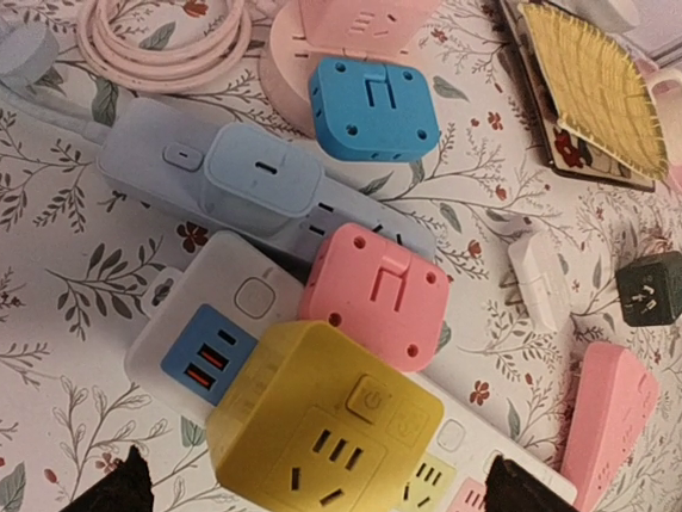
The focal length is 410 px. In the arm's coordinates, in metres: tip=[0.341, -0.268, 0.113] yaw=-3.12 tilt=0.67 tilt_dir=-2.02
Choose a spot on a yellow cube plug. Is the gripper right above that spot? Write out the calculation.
Yellow cube plug: at (318, 432)
Spot straight below the gripper: (297, 465)
Offset right in the picture ≈ 0.006 m
Offset up in the picture ≈ 0.010 m
Picture right, in the arm's axes = (cos(yaw), sin(yaw)) = (cos(-3.12), sin(-3.12)) = (-1.000, -0.022)
Picture up, in the arm's axes = (-sin(yaw), cos(yaw)) = (0.022, -1.000)
Move = offset right × picture right + offset up × picture up = 0.006 × (-1.000, -0.022) + 0.010 × (0.022, -1.000) = (-0.006, -0.010) m
Target = tip + move = (0.341, -0.268) + (-0.006, -0.010) = (0.335, -0.278) m
Distance to move = √((-0.006)² + (-0.010)²) = 0.012 m
Lined up (within 0.02 m)? 0.012 < 0.02, so yes
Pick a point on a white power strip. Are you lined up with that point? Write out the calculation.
White power strip: at (231, 292)
Spot straight below the gripper: (297, 465)
Offset right in the picture ≈ -0.012 m
Offset up in the picture ≈ 0.057 m
Picture right, in the arm's axes = (cos(yaw), sin(yaw)) = (cos(-3.12), sin(-3.12)) = (-1.000, -0.022)
Picture up, in the arm's axes = (-sin(yaw), cos(yaw)) = (0.022, -1.000)
Move = offset right × picture right + offset up × picture up = -0.012 × (-1.000, -0.022) + 0.057 × (0.022, -1.000) = (0.013, -0.057) m
Target = tip + move = (0.341, -0.268) + (0.013, -0.057) = (0.354, -0.325) m
Distance to move = √(0.013² + (-0.057)²) = 0.058 m
Lined up (within 0.02 m)? 0.058 ≥ 0.02, so no
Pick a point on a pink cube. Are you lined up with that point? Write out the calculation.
Pink cube: at (370, 26)
Spot straight below the gripper: (297, 465)
Offset right in the picture ≈ 0.048 m
Offset up in the picture ≈ 0.197 m
Picture right, in the arm's axes = (cos(yaw), sin(yaw)) = (cos(-3.12), sin(-3.12)) = (-1.000, -0.022)
Picture up, in the arm's axes = (-sin(yaw), cos(yaw)) = (0.022, -1.000)
Move = offset right × picture right + offset up × picture up = 0.048 × (-1.000, -0.022) + 0.197 × (0.022, -1.000) = (-0.044, -0.198) m
Target = tip + move = (0.341, -0.268) + (-0.044, -0.198) = (0.297, -0.466) m
Distance to move = √((-0.044)² + (-0.198)²) = 0.203 m
Lined up (within 0.02 m)? 0.203 ≥ 0.02, so no
